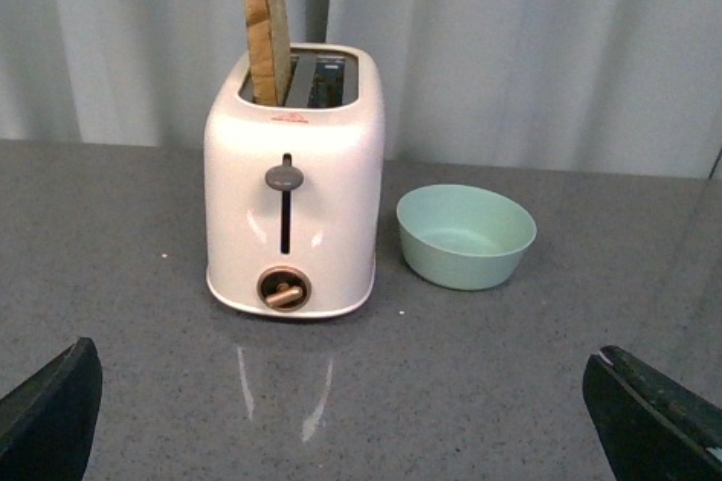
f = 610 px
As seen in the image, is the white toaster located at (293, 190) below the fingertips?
No.
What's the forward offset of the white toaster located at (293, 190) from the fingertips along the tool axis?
26.4 cm along the approach axis.
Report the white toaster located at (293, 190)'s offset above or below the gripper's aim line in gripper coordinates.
Move 9.5 cm down.
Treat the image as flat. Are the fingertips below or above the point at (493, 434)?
In the image, the fingertips are above the point at (493, 434).
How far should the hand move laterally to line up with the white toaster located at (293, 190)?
0.2 cm left.
